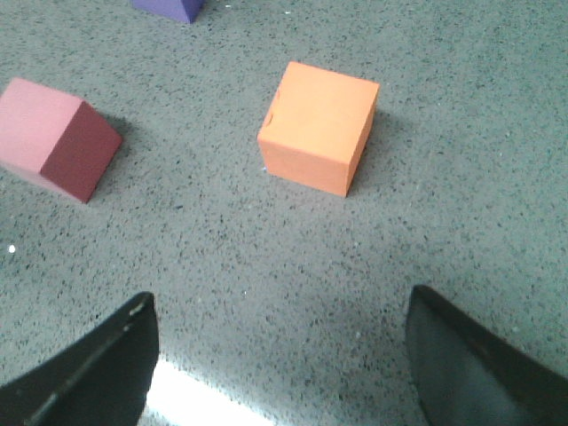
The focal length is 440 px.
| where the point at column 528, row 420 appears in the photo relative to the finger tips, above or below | Below |
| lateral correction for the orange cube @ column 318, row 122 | Right |
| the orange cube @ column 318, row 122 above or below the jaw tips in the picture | Above |
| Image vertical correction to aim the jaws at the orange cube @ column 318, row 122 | Up |
